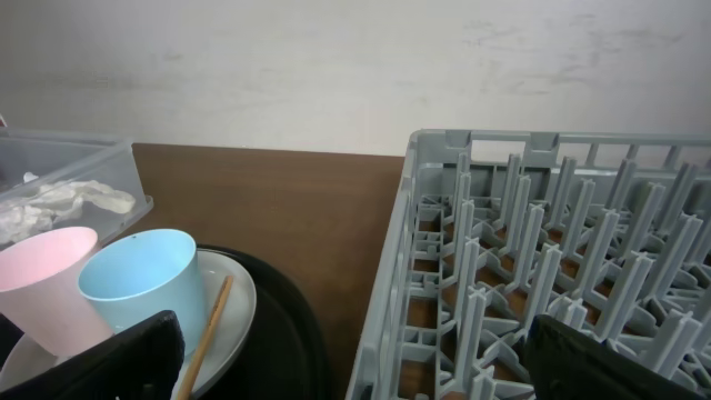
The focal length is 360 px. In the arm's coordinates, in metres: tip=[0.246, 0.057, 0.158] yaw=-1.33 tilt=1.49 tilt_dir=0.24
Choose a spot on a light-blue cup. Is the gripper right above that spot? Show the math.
Light-blue cup: pixel (139, 277)
Spot straight below the gripper: below the picture
Error right in the picture ≈ -0.173 m
Error up in the picture ≈ 0.148 m
Picture right, in the arm's axes = (cos(yaw), sin(yaw)) = (cos(-1.33), sin(-1.33)) = (0.238, -0.971)
Picture up, in the arm's axes = (-sin(yaw), cos(yaw)) = (0.971, 0.238)
Move = error right · picture right + error up · picture up = -0.173 · (0.238, -0.971) + 0.148 · (0.971, 0.238) = (0.103, 0.203) m
Goal = tip + move = (0.246, 0.057) + (0.103, 0.203) = (0.349, 0.260) m
Distance to move = √(0.103² + 0.203²) = 0.228 m
Lined up (within 0.02 m)? 0.228 ≥ 0.02, so no
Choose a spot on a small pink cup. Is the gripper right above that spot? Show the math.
Small pink cup: pixel (46, 306)
Spot straight below the gripper: below the picture
Error right in the picture ≈ -0.220 m
Error up in the picture ≈ 0.115 m
Picture right, in the arm's axes = (cos(yaw), sin(yaw)) = (cos(-1.33), sin(-1.33)) = (0.238, -0.971)
Picture up, in the arm's axes = (-sin(yaw), cos(yaw)) = (0.971, 0.238)
Move = error right · picture right + error up · picture up = -0.220 · (0.238, -0.971) + 0.115 · (0.971, 0.238) = (0.059, 0.241) m
Goal = tip + move = (0.246, 0.057) + (0.059, 0.241) = (0.305, 0.298) m
Distance to move = √(0.059² + 0.241²) = 0.248 m
Lined up (within 0.02 m)? 0.248 ≥ 0.02, so no
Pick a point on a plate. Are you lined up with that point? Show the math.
Plate: pixel (28, 361)
Spot straight below the gripper: below the picture
Error right in the picture ≈ -0.255 m
Error up in the picture ≈ 0.111 m
Picture right, in the arm's axes = (cos(yaw), sin(yaw)) = (cos(-1.33), sin(-1.33)) = (0.238, -0.971)
Picture up, in the arm's axes = (-sin(yaw), cos(yaw)) = (0.971, 0.238)
Move = error right · picture right + error up · picture up = -0.255 · (0.238, -0.971) + 0.111 · (0.971, 0.238) = (0.047, 0.274) m
Goal = tip + move = (0.246, 0.057) + (0.047, 0.274) = (0.293, 0.331) m
Distance to move = √(0.047² + 0.274²) = 0.278 m
Lined up (within 0.02 m)? 0.278 ≥ 0.02, so no
